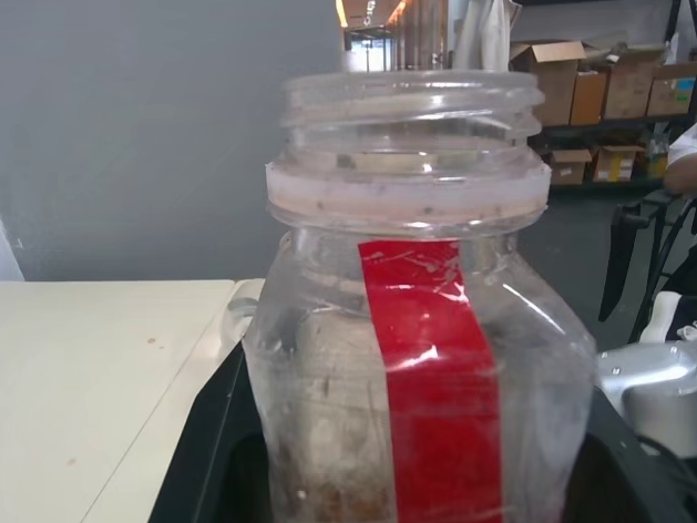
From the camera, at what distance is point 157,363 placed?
1.463 feet

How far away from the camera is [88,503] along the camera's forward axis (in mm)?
301

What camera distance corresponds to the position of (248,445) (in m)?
0.062

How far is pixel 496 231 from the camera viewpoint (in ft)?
0.215

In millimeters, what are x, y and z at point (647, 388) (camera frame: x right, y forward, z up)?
(170, 245, -72)

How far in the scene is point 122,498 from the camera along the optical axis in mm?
305

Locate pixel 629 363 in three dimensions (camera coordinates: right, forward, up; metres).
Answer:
(0.170, 0.261, -0.062)

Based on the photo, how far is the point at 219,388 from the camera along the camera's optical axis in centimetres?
7.0

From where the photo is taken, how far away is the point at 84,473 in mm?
325

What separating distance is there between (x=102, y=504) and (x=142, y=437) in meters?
0.061

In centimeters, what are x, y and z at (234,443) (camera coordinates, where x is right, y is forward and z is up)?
(-1.6, 6.1, -2.5)

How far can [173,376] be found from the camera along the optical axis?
0.426 meters

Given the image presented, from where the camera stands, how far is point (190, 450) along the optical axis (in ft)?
0.201
